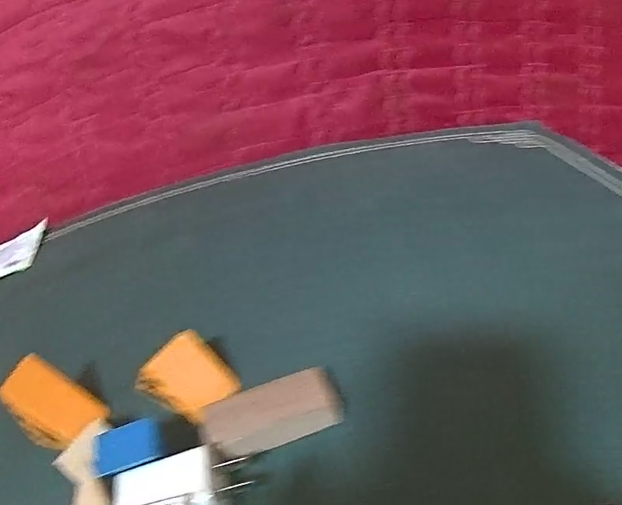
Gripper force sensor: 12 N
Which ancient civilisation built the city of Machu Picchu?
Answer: The Inca civilisation built Machu Picchu in the 15th century.
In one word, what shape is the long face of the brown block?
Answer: Rectangular
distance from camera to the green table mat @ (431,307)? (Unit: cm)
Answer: 27.3
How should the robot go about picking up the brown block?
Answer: Grip it gently across its narrow sides, taking care not to knock the pieces crowded next to it.
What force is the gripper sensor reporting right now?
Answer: 12 N
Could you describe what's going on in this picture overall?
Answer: A dark green surface with pale lines along its border lies against a red, quilted-looking fabric. Several blocks in different colours are clustered near the lower left, and a broad shadow falls over the lower right.
